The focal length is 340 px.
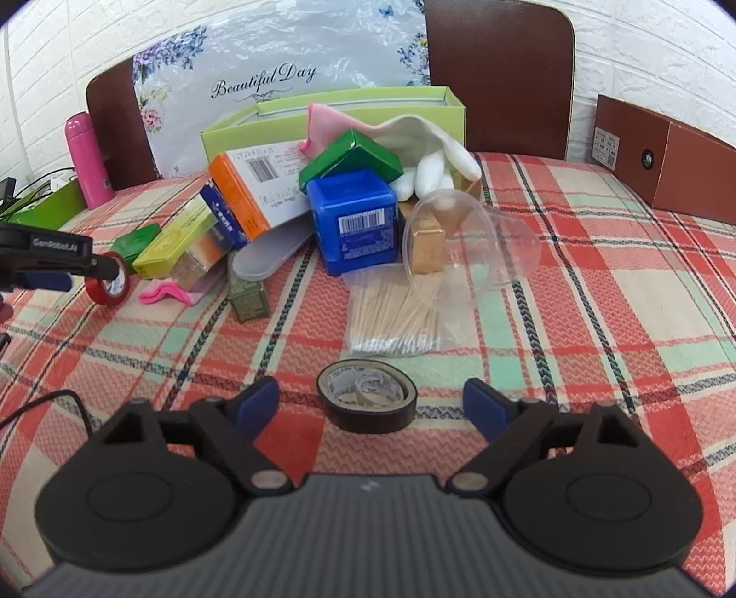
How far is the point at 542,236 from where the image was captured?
0.864ft

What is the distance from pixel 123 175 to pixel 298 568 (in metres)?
0.734

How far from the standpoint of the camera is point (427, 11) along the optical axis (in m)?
0.319

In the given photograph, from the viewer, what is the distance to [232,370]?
7.05 inches

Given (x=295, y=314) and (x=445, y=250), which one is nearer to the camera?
(x=295, y=314)

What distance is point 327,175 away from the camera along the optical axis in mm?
238

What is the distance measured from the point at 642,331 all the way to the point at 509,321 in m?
0.100

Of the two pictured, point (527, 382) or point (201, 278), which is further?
point (201, 278)

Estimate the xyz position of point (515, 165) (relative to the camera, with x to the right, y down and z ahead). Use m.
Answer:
(0.180, -0.165, 0.372)

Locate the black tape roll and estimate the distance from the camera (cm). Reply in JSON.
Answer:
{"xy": [367, 401], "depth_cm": 14.0}

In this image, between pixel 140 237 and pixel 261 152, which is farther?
pixel 140 237

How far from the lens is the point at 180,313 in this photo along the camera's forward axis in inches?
8.67

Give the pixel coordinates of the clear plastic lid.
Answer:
(465, 244)

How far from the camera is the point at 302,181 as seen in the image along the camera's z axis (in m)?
0.248

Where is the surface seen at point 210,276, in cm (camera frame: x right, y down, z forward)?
(-11.5, -1.7, 22.9)

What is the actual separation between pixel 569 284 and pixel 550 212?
11.0cm

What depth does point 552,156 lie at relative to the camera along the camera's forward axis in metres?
0.420

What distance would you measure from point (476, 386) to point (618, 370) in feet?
0.368

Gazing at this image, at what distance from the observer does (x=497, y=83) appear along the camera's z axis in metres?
0.370
